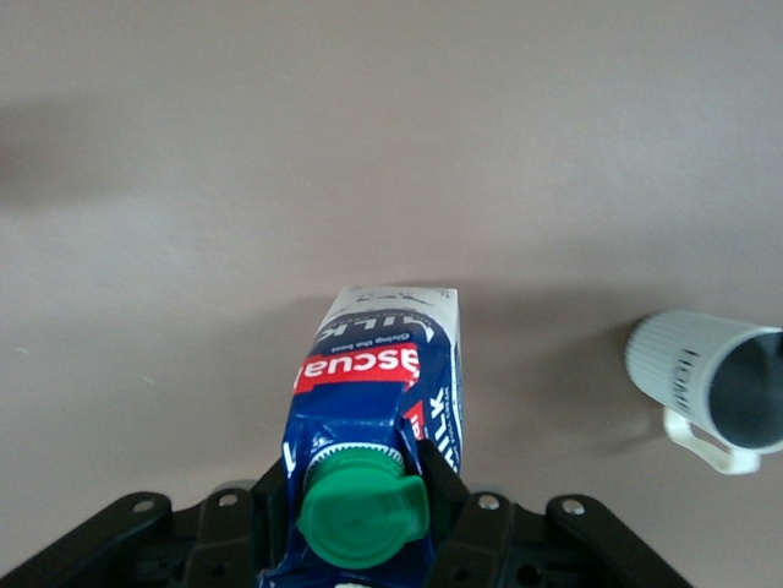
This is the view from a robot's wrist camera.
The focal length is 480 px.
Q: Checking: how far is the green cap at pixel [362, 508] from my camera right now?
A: 12.1 centimetres
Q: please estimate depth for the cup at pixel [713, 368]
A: 30.0 centimetres
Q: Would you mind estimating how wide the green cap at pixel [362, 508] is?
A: 3.1 centimetres
